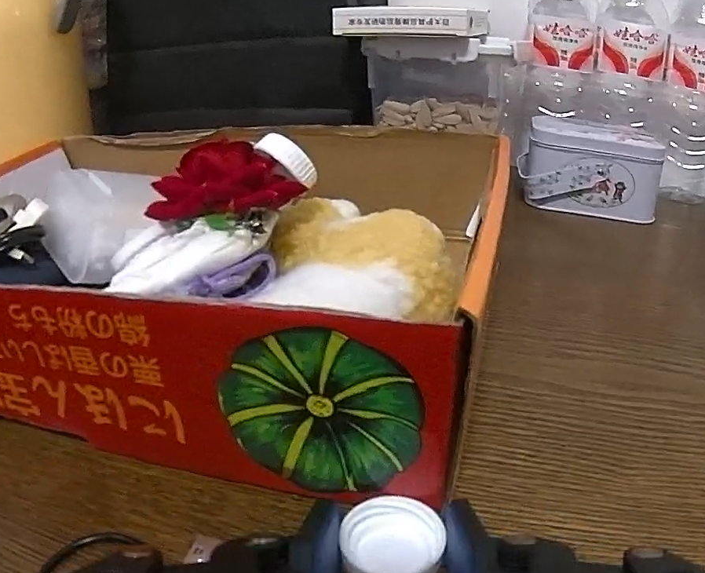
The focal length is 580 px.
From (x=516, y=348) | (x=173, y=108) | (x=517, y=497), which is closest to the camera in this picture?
(x=517, y=497)

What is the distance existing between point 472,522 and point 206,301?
0.087 m

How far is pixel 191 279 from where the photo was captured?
0.199 metres

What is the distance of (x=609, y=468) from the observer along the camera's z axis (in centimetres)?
18.6

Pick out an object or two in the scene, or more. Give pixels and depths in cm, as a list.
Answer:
- red cardboard box (93, 391): 18.1 cm
- tin (596, 179): 41.1 cm
- white bottle cap (392, 544): 11.0 cm

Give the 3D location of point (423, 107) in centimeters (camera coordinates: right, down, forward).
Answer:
(5.3, -14.0, 43.6)

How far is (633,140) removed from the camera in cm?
40.3

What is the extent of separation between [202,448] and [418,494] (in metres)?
0.071

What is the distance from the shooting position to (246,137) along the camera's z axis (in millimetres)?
369

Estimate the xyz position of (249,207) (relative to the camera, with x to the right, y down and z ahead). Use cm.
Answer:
(-3.9, -3.0, 21.5)

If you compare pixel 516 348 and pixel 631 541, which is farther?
pixel 516 348

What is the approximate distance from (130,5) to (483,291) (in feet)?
1.677

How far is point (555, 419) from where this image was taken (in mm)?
212

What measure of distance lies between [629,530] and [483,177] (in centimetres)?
23.3

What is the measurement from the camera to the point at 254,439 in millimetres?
170

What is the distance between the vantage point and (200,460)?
183mm

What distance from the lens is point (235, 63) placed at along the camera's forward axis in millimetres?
486

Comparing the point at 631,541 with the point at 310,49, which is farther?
the point at 310,49
